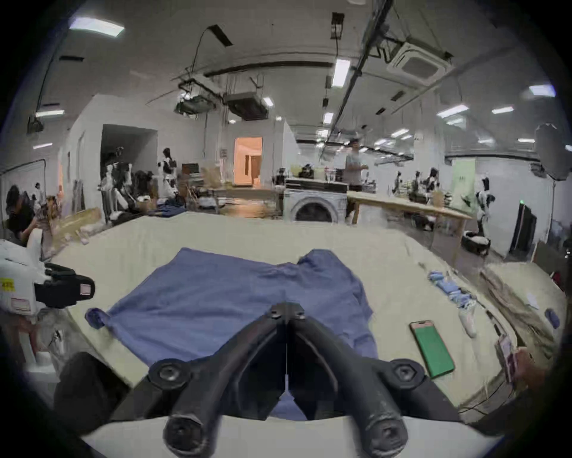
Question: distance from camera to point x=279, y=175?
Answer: 2858mm

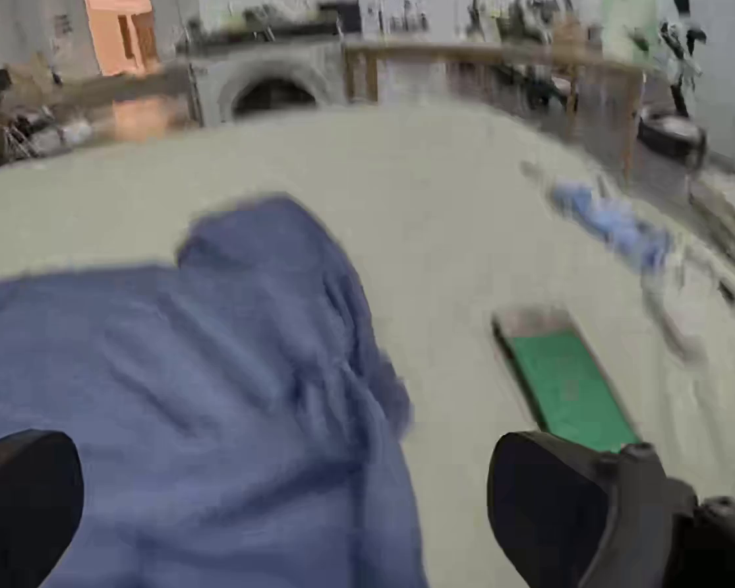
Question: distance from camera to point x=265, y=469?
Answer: 206mm

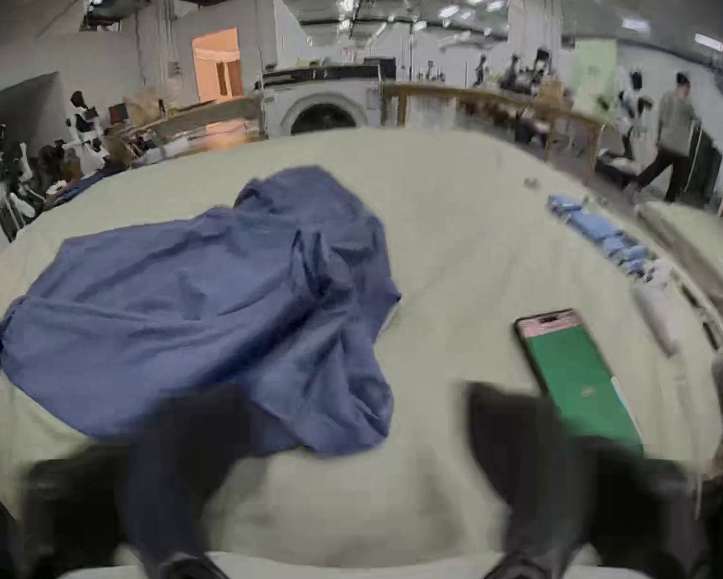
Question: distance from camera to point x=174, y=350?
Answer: 190mm

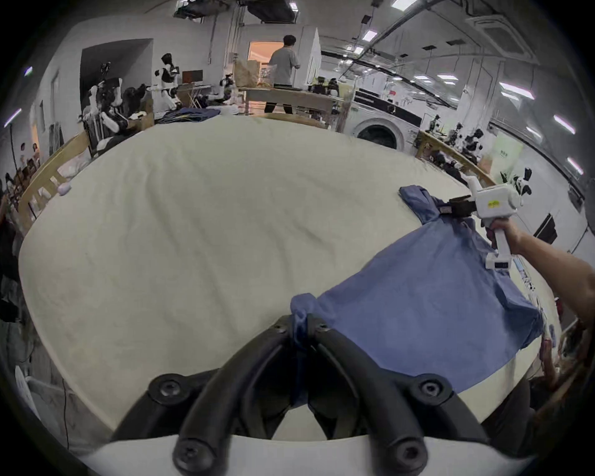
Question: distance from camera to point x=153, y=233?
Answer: 193mm

